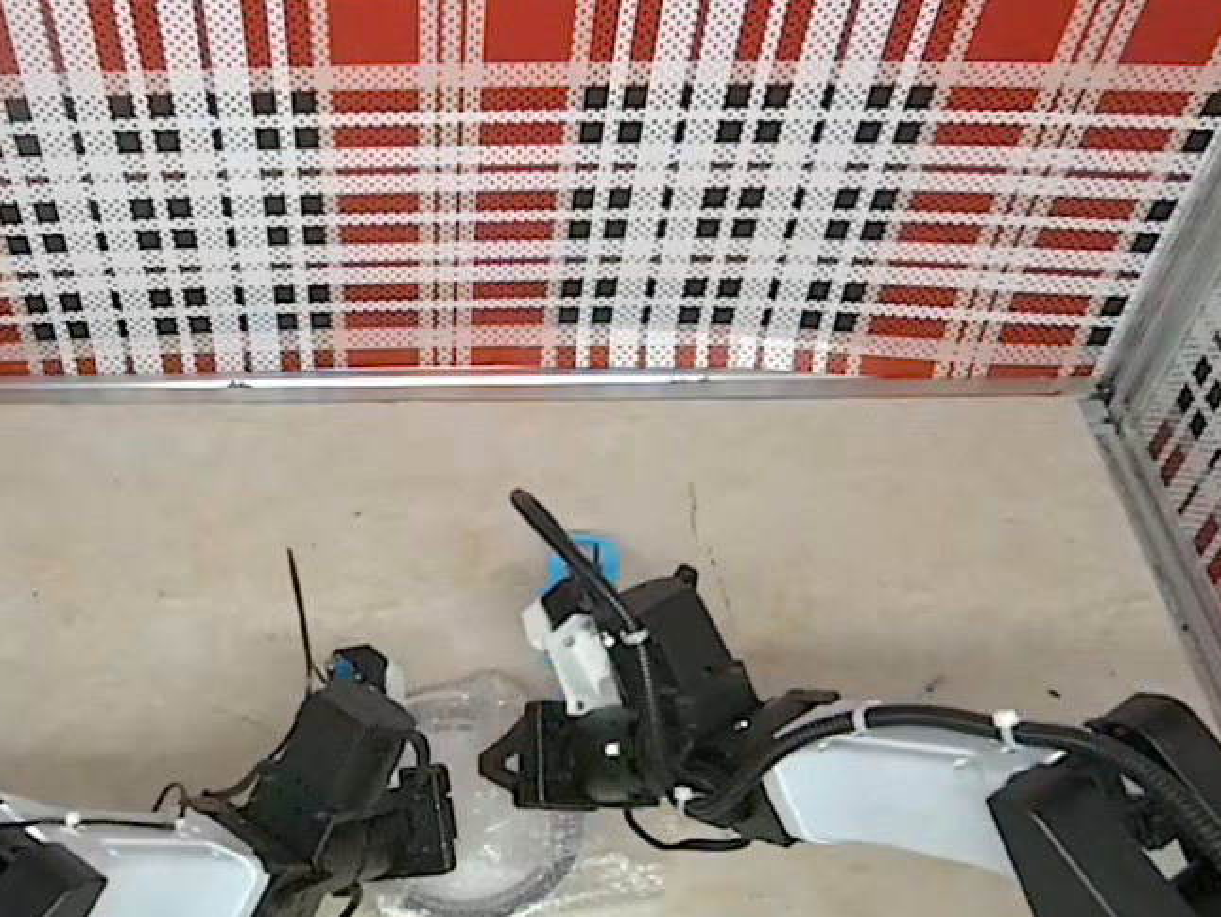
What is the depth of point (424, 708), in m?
1.000
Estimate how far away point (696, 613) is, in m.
0.776
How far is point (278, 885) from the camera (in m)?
0.694
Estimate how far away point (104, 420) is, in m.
1.238
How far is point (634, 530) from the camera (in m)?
1.133
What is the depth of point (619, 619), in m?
0.768
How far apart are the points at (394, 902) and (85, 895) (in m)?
0.422
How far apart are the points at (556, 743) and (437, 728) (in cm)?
14.8
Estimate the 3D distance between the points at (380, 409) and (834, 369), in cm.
41.8
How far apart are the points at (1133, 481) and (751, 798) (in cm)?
69.8
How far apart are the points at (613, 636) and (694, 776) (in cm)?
9.3
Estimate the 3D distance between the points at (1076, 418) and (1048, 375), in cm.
6.3
